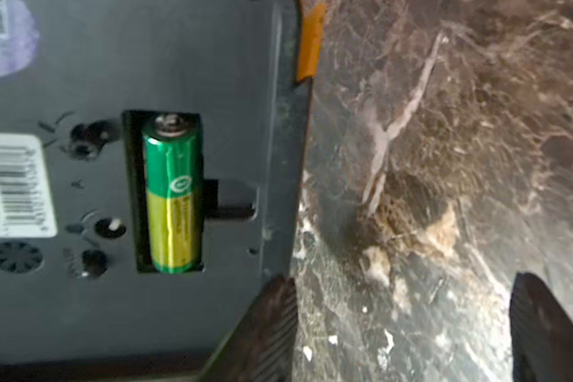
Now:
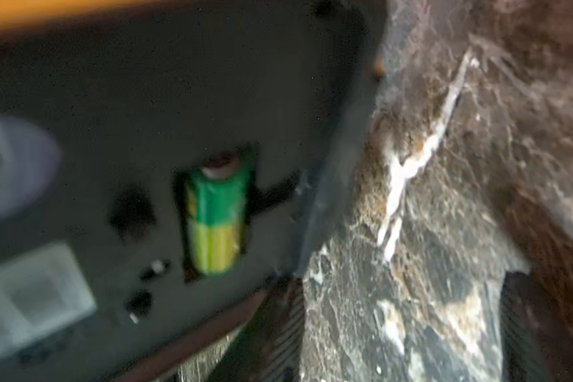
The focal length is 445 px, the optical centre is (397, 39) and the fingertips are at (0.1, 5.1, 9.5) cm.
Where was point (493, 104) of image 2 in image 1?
[460, 66]
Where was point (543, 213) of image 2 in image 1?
[499, 133]
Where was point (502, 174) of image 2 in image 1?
[469, 114]
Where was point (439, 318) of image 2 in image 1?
[420, 241]
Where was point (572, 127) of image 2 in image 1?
[517, 70]
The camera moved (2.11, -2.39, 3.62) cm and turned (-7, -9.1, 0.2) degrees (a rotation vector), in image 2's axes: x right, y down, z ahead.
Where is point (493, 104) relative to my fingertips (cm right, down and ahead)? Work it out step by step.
Match in image 1: (460, 66)
Lens distortion: small
With the camera's turn undone = (460, 66) rotated by (7, 9.1, -0.2) degrees = (534, 11)
Shift in y = 11 - 104 = -93 px
Pixels from centre = 11 - 39 = -28 px
Depth = (focal length × move down - pixels from centre × move ahead) / shift = (445 × (-2.39) - (-28) × 3.62) / (-93) = (-1063.55 - (-101.36)) / (-93) = -962.19 / (-93) = 10.3 cm
Right of the camera = (x - centre x) × depth / focal length = (493 - 397) × 10.3 / 445 = 2.2 cm
Down from the camera = (y - centre y) × depth / focal length = (104 - 39) × 10.3 / 445 = 1.5 cm
From the fingertips = (right, down, depth) - fingertips = (2.2, 1.5, 10.3) - (0.1, 5.1, 9.5) = (2.1, -3.6, 0.8) cm
If I closed now, would that point be between the fingertips? no
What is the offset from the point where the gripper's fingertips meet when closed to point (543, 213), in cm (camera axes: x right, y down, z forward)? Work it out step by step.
Match in image 1: (499, 133)
Lens distortion: small
With the camera's turn undone = (499, 133) rotated by (7, 9.1, -0.2) degrees = (575, 80)
Shift in y = 80 - 213 = -133 px
Pixels from centre = 80 - 39 = 41 px
Depth = (focal length × move down - pixels from centre × move ahead) / shift = (445 × (-2.39) - 41 × 3.62) / (-133) = (-1063.55 - 148.42) / (-133) = -1211.97 / (-133) = 9.1 cm
Right of the camera ≈ 3.0 cm
Down from the camera ≈ 3.3 cm
From the fingertips = (right, down, depth) - fingertips = (3.0, 3.3, 9.1) - (0.1, 5.1, 9.5) = (2.9, -1.8, -0.4) cm
If I closed now, would that point be between the fingertips? maybe
